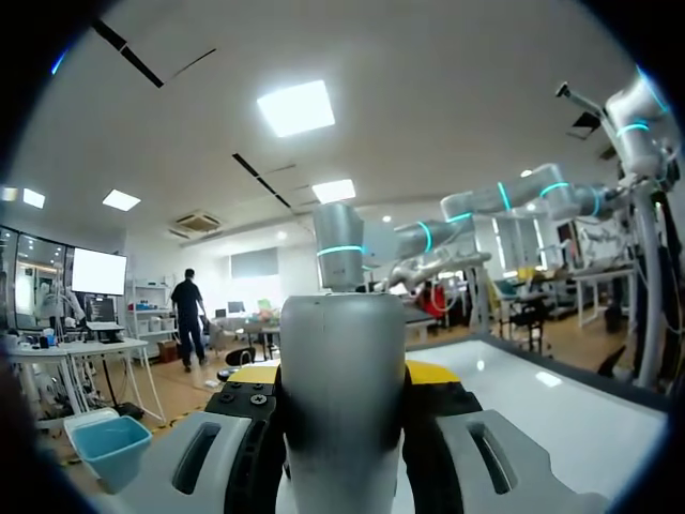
Operator: what is distance of the spot at pixel (185,111) to the camera
Report lengths in feet.
Robot: Around 4.2 feet.
Operator: the depth at the spot at pixel (522,308) in feet?
Robot: Approximately 6.5 feet.
Operator: So which is further, the spot at pixel (532,262) or the spot at pixel (285,155)?
Robot: The spot at pixel (532,262) is further away.
Operator: which is deeper the spot at pixel (170,287) or the spot at pixel (371,135)
Robot: Probably the spot at pixel (170,287).
